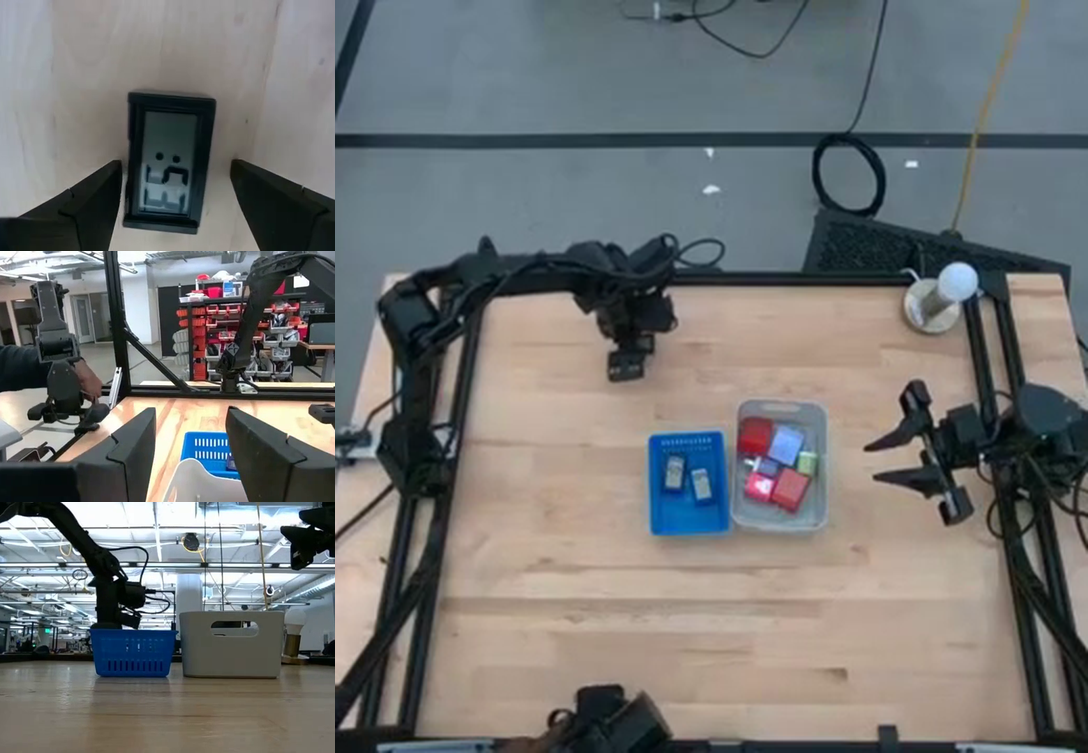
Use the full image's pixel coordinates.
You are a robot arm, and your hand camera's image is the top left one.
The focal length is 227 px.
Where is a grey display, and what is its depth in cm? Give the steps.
Location: (170, 162)
Endpoints: (161, 231), (172, 93)
Apparent span = sqrt((172 - 161)^2 + (231 - 93)^2) = 138 px
True span ≈ 6.3 cm
Distance = focal length * true span / apparent span = 227 * 6.3 / 138 = 10.4 cm
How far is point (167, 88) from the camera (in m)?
0.096
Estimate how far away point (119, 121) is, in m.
0.100
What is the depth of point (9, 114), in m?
0.101
